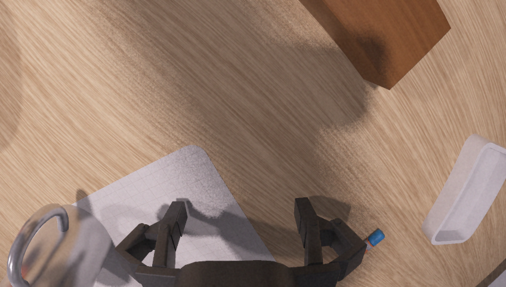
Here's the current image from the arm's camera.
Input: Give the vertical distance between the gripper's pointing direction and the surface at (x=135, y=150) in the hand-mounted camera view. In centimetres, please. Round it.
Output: Should be 4 centimetres up.
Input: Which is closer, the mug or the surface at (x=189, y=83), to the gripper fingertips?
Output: Go with the surface at (x=189, y=83).
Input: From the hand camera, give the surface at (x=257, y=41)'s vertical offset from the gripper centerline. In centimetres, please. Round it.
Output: You need 11 centimetres up.
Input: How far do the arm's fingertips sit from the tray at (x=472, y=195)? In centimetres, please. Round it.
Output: The tray is 24 centimetres away.
